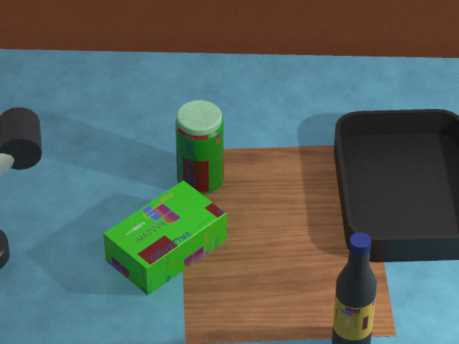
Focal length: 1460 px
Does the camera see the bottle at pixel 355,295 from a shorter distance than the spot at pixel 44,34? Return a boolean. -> True
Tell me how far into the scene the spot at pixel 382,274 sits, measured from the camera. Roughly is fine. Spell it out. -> Two hundred thirty-five centimetres.
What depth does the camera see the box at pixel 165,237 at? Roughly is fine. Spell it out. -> Two hundred thirty-two centimetres.
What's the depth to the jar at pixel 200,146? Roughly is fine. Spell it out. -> Two hundred thirty-nine centimetres.
